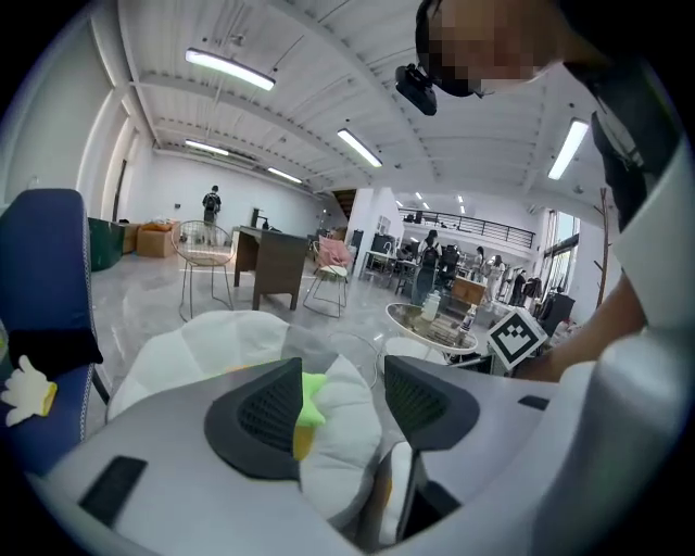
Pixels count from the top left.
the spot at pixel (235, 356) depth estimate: 576 millimeters
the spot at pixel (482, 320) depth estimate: 2530 millimeters
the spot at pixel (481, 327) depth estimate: 2370 millimeters
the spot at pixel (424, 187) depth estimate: 3474 millimeters
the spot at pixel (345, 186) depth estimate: 4759 millimeters
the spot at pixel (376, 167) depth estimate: 3606 millimeters
